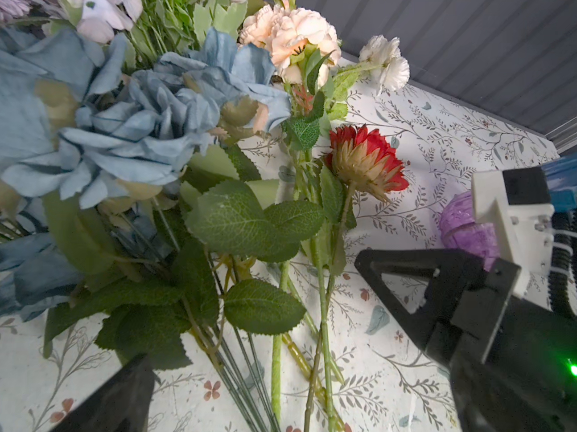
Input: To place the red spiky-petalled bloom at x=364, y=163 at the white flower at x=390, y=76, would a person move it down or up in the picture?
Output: Up.
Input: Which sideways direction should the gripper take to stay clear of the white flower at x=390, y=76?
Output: Left.
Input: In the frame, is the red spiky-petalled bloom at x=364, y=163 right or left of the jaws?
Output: Right.
